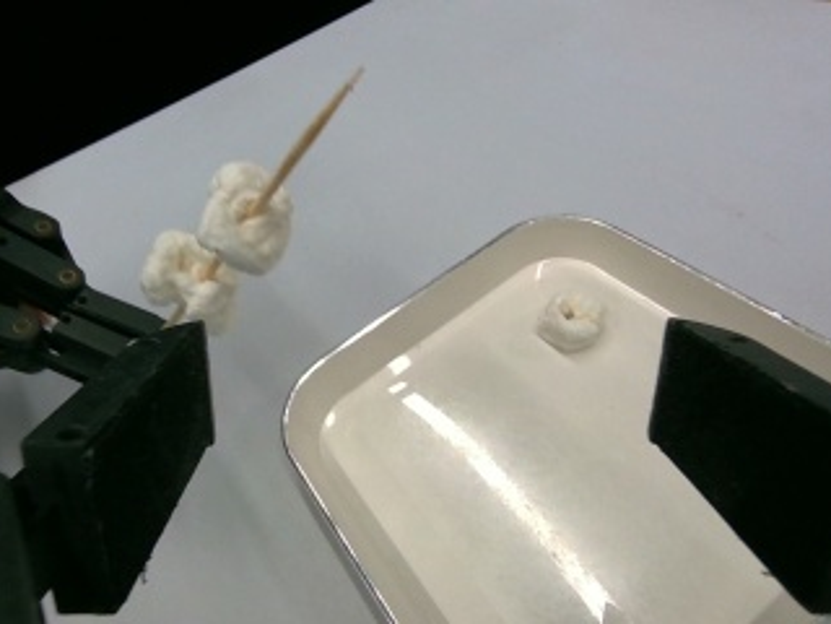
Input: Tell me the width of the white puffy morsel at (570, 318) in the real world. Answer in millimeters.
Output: 21 mm
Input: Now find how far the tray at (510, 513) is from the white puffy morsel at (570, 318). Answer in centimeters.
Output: 7.4 cm
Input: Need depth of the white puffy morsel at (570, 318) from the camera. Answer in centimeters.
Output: 20.7 cm
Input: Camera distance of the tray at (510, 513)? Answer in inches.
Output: 6.8 in
